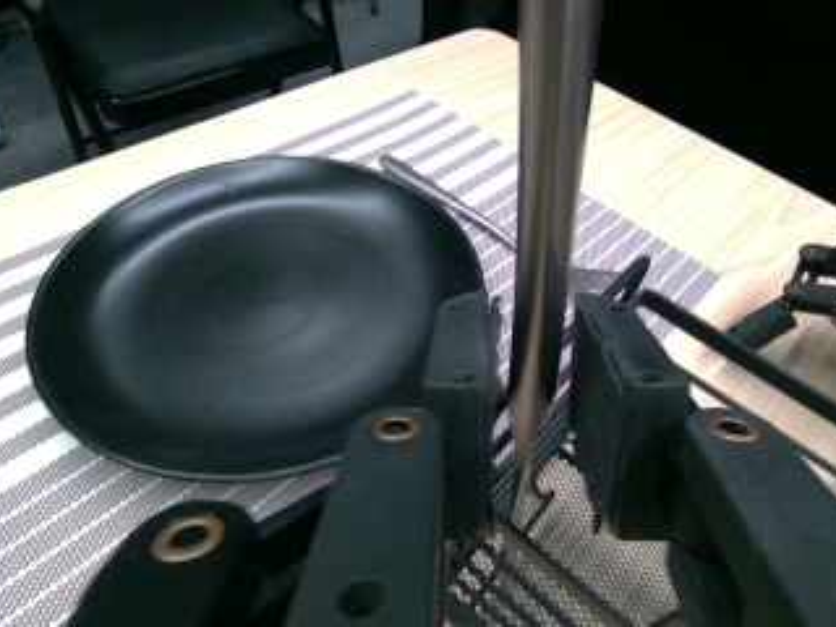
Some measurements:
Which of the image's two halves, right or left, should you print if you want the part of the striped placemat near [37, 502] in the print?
Left.

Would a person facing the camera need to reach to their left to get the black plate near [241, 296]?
No.

